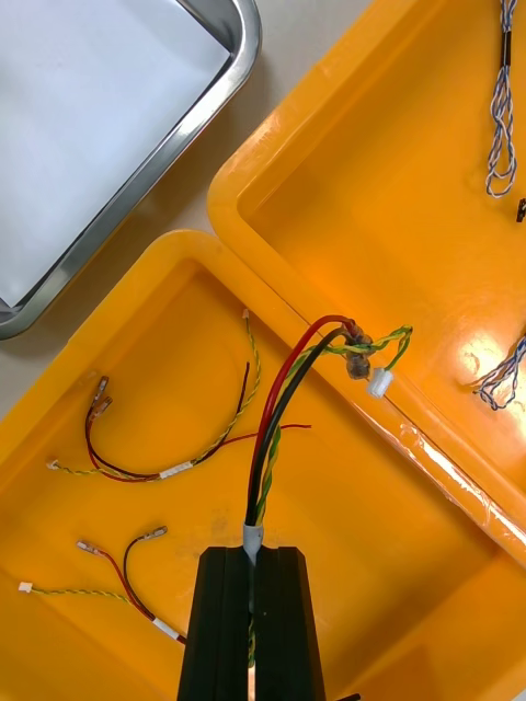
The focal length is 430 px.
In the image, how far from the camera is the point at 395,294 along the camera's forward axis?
288mm

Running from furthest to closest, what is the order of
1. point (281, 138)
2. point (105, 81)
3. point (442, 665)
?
point (442, 665), point (105, 81), point (281, 138)

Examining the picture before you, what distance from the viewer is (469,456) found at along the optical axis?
239 millimetres

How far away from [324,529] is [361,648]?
0.351 ft

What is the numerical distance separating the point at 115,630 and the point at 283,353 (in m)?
0.249

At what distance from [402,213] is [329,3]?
0.134 meters

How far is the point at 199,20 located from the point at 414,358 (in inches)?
9.90

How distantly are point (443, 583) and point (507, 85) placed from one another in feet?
1.132

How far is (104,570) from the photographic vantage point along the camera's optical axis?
31.8cm

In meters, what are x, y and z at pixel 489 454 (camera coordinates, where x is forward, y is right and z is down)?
(0.306, 0.168, 0.074)

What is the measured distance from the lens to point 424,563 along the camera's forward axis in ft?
1.054

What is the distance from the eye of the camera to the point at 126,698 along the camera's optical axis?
12.72 inches

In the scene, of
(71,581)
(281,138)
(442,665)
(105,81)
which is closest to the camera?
(281,138)

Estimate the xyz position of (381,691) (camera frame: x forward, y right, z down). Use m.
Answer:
(0.312, 0.094, 0.250)

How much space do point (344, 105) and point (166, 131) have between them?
0.370 feet

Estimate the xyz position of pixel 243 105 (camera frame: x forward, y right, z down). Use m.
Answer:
(0.271, -0.006, -0.155)

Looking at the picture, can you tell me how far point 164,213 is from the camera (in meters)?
0.281

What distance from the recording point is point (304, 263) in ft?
0.935

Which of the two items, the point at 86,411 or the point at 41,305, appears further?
the point at 86,411

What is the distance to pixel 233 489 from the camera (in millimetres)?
309

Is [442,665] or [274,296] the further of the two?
[442,665]

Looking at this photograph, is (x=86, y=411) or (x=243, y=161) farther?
(x=86, y=411)

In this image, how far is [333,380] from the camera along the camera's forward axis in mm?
232
